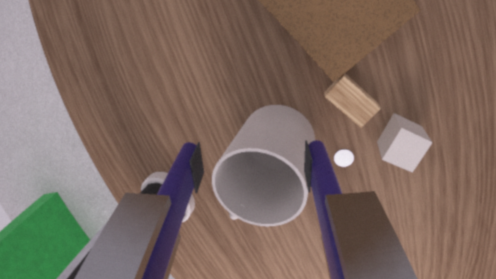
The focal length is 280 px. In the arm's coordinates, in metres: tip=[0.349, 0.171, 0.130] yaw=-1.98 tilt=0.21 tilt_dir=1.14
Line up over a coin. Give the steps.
Coin: at (343, 157)
Spot straight below the gripper: (292, 77)
Offset right in the image ≈ 0.064 m
Offset up in the image ≈ -0.097 m
Image right, in the arm's axes = (cos(yaw), sin(yaw)) = (cos(-1.98), sin(-1.98)) = (-0.398, -0.917)
Image up, in the arm's axes = (-sin(yaw), cos(yaw)) = (0.917, -0.398)
Move = offset right * image right + offset up * image up = 0.064 * (-0.398, -0.917) + (-0.097) * (0.917, -0.398) = (-0.114, -0.020) m
New position = tip + move = (0.349, 0.171) + (-0.114, -0.020) = (0.235, 0.151) m
Length of the move = sqrt((-0.114)^2 + (-0.020)^2) = 0.116 m
Lined up before the move (within 0.02 m)? 0.116 >= 0.02, so no
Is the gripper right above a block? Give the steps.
Block: at (352, 100)
Spot straight below the gripper: (292, 77)
Offset right in the image ≈ 0.066 m
Offset up in the image ≈ -0.017 m
Image right, in the arm's axes = (cos(yaw), sin(yaw)) = (cos(-1.98), sin(-1.98)) = (-0.398, -0.917)
Image up, in the arm's axes = (-sin(yaw), cos(yaw)) = (0.917, -0.398)
Move = offset right * image right + offset up * image up = 0.066 * (-0.398, -0.917) + (-0.017) * (0.917, -0.398) = (-0.042, -0.054) m
New position = tip + move = (0.349, 0.171) + (-0.042, -0.054) = (0.307, 0.117) m
Length of the move = sqrt((-0.042)^2 + (-0.054)^2) = 0.068 m
Lined up (within 0.02 m)? 0.068 >= 0.02, so no
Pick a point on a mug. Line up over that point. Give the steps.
Mug: at (264, 175)
Spot straight below the gripper: (292, 77)
Offset right in the image ≈ -0.031 m
Offset up in the image ≈ -0.117 m
Image right, in the arm's axes = (cos(yaw), sin(yaw)) = (cos(-1.98), sin(-1.98)) = (-0.398, -0.917)
Image up, in the arm's axes = (-sin(yaw), cos(yaw)) = (0.917, -0.398)
Move = offset right * image right + offset up * image up = -0.031 * (-0.398, -0.917) + (-0.117) * (0.917, -0.398) = (-0.095, 0.075) m
New position = tip + move = (0.349, 0.171) + (-0.095, 0.075) = (0.254, 0.246) m
Length of the move = sqrt((-0.095)^2 + 0.075^2) = 0.121 m
Lined up before the move (within 0.02 m)? 0.121 >= 0.02, so no
